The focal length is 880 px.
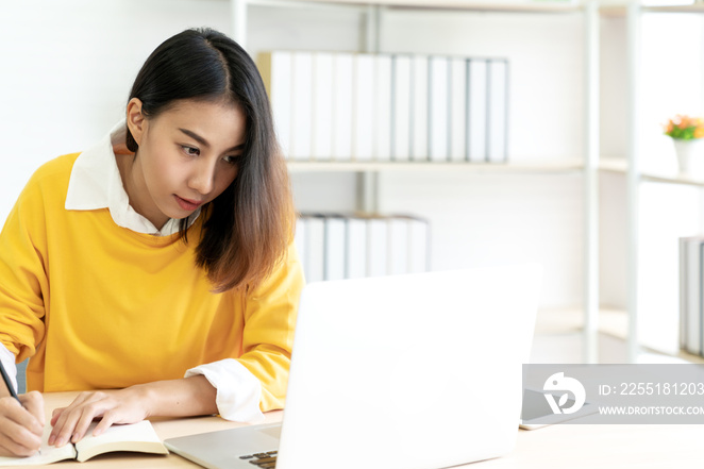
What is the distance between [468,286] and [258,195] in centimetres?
53

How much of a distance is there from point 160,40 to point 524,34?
1.15m

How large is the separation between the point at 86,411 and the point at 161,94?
1.67 ft

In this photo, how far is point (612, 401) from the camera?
1.37 m

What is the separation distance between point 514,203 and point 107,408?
197cm

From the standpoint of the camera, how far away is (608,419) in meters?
1.28

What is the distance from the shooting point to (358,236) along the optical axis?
2516mm

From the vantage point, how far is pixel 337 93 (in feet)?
8.06

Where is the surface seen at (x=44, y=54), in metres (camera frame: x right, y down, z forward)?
(-0.85, -0.50, 2.46)

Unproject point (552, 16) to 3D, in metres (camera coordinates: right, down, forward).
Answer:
(0.64, -0.70, 2.84)

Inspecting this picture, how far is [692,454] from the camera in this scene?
3.73 feet

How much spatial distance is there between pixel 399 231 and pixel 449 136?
307 mm

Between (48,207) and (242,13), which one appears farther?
(242,13)

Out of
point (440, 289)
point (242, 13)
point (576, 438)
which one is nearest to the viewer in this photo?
point (440, 289)

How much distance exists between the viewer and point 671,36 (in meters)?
2.77

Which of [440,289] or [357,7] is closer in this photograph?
[440,289]

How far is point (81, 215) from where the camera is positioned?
1.45 metres

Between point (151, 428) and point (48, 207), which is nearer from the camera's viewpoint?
point (151, 428)

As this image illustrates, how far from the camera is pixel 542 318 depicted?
108 inches

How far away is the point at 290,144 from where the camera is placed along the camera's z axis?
244 centimetres

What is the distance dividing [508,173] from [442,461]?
6.37ft

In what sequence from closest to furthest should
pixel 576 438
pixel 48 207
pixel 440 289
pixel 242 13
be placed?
pixel 440 289, pixel 576 438, pixel 48 207, pixel 242 13

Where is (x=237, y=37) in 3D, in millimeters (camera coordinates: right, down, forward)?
(-304, -522, 2351)
